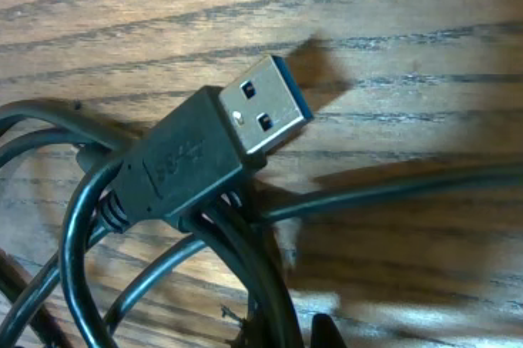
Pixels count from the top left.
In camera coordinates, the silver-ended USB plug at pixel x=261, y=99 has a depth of 77 mm.
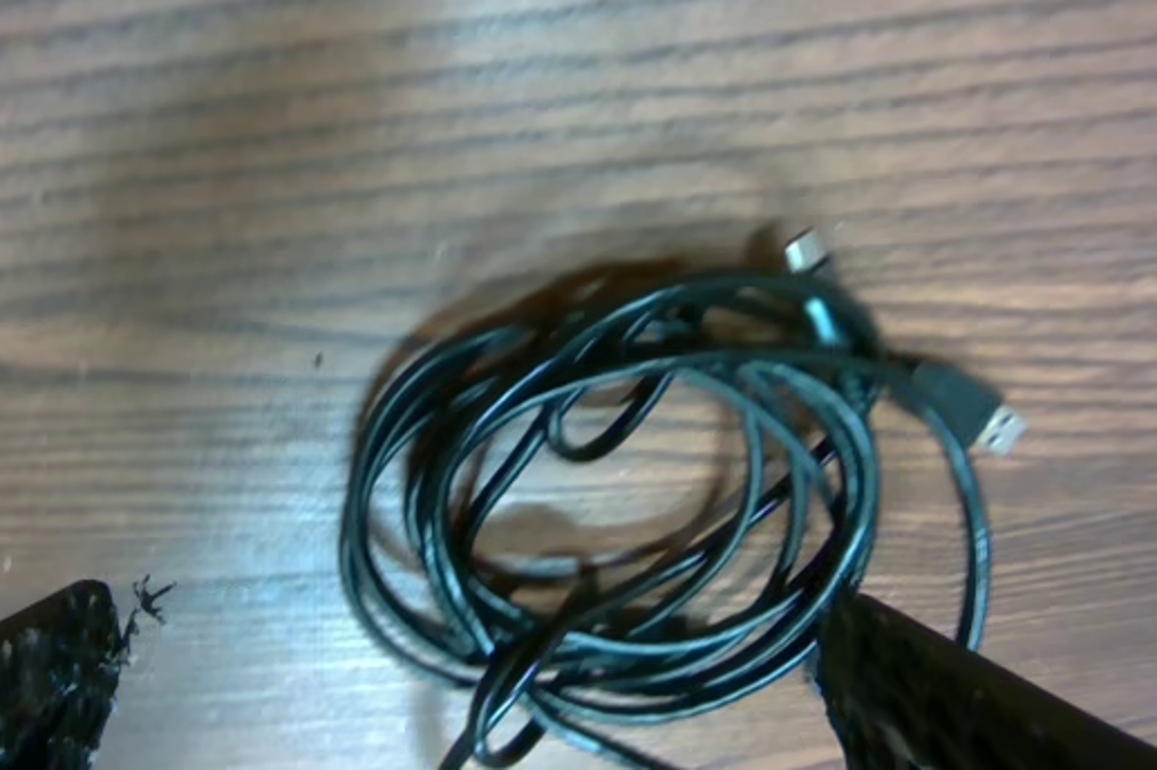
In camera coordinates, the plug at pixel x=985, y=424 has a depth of 186 mm.
